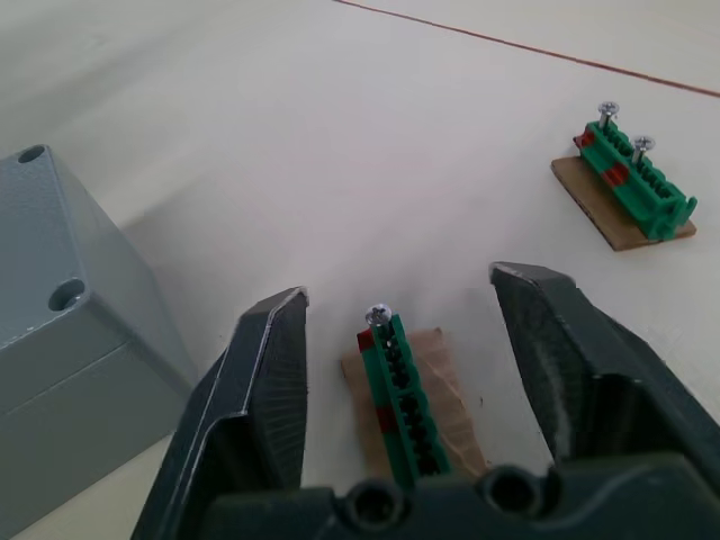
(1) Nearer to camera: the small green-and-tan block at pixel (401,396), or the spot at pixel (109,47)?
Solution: It's the small green-and-tan block at pixel (401,396).
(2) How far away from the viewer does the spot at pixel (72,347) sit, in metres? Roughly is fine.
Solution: Approximately 0.08 metres.
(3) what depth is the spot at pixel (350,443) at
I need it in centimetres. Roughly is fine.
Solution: About 11 centimetres.
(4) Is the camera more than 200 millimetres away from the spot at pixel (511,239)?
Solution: no
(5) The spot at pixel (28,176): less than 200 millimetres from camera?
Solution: yes
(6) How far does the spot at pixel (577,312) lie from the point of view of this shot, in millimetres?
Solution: About 72 millimetres.
